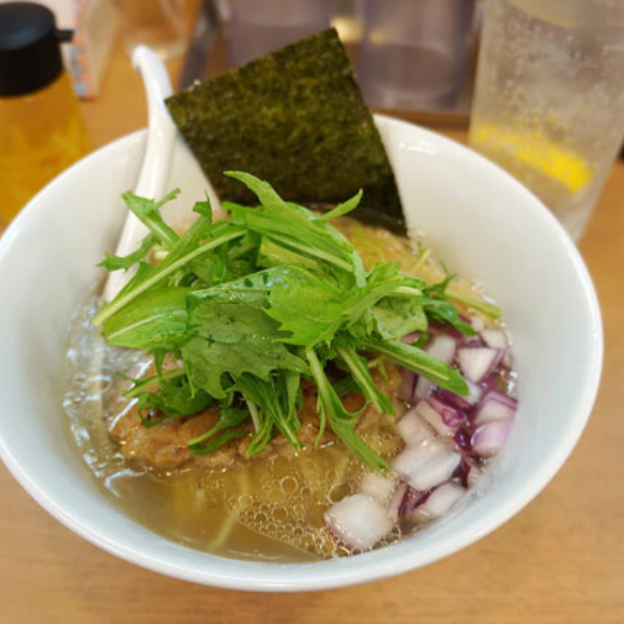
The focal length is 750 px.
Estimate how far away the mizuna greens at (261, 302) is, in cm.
21.9
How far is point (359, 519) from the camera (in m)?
0.227
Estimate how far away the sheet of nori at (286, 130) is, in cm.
27.7
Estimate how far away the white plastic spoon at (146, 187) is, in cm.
27.2
